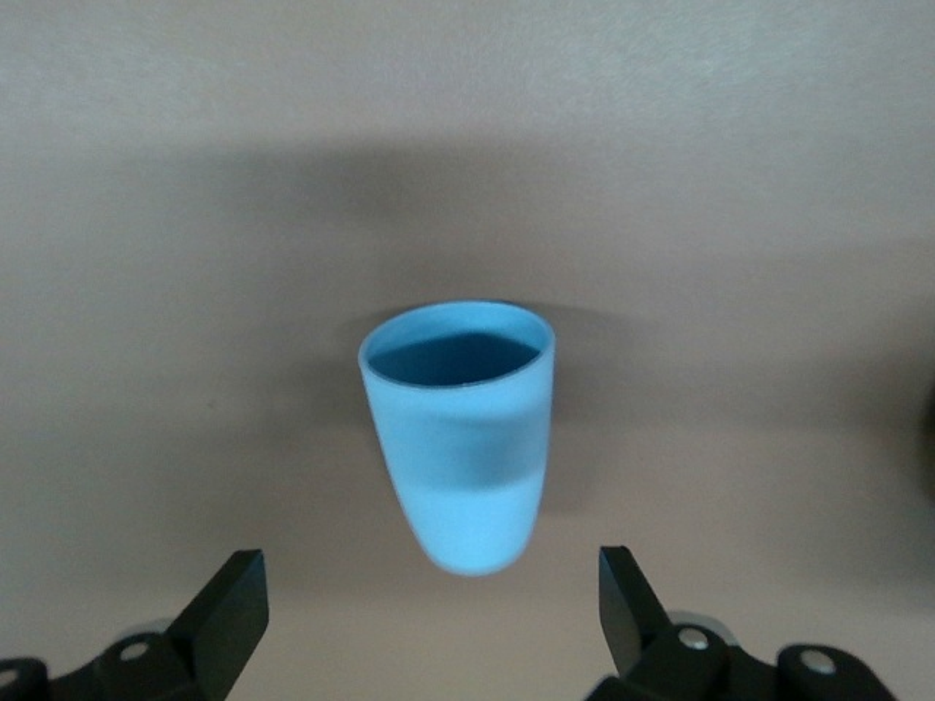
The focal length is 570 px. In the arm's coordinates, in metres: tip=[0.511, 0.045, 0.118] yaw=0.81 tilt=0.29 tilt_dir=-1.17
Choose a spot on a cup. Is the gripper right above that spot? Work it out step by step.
Cup: at (465, 440)
Going straight down, the gripper lands at: (457, 459)
Gap right in the picture ~ 0.003 m
Gap up in the picture ~ 0.010 m
Picture right, in the arm's axes = (cos(yaw), sin(yaw)) = (cos(0.81), sin(0.81)) = (0.689, 0.724)
Picture up, in the arm's axes = (-sin(yaw), cos(yaw)) = (-0.724, 0.689)
Move = gap right * picture right + gap up * picture up = 0.003 * (0.689, 0.724) + 0.010 * (-0.724, 0.689) = (-0.005, 0.009) m
Goal = tip + move = (0.511, 0.045) + (-0.005, 0.009) = (0.506, 0.054) m
Length of the move = sqrt((-0.005)**2 + 0.009**2) = 0.010 m
Lined up (within 0.02 m)? 0.010 < 0.02, so yes
